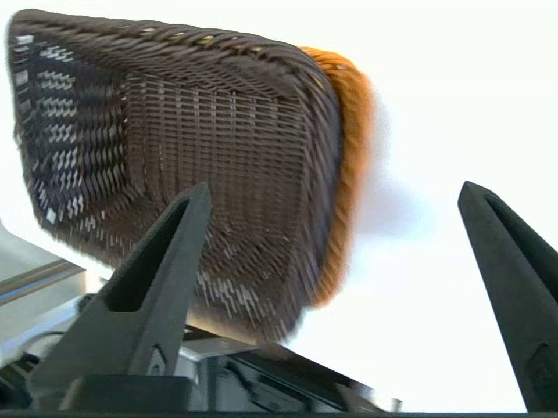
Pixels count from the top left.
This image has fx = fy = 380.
The spot at (435, 104) is at a depth of 0.334 m.
The spot at (430, 113) is at a depth of 0.337 m.
The spot at (518, 152) is at a depth of 0.309 m.
The spot at (383, 363) is at a depth of 0.413 m.
